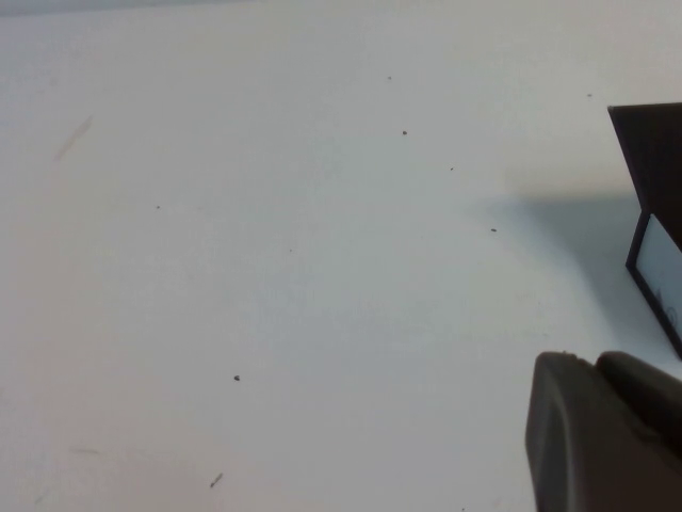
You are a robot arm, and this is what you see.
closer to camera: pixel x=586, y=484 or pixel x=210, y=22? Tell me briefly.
The nearer one is pixel x=586, y=484.
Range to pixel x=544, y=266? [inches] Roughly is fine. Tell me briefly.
Looks like 13 in.
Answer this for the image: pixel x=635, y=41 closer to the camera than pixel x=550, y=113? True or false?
false
